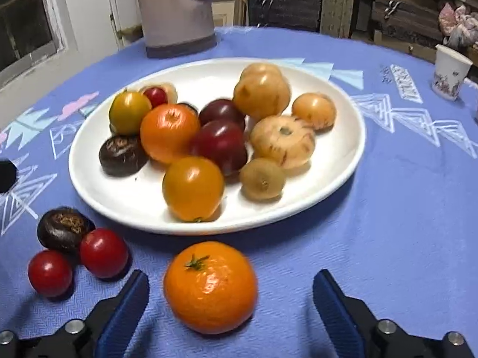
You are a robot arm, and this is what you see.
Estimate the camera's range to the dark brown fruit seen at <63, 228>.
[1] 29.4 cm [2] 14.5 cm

[2] 14.5 cm

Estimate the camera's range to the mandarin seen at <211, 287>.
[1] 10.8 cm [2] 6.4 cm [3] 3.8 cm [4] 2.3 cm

[1] 10.8 cm

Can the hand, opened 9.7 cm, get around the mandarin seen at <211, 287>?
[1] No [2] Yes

[2] Yes

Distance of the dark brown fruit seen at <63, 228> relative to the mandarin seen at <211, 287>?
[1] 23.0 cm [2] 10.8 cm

[2] 10.8 cm

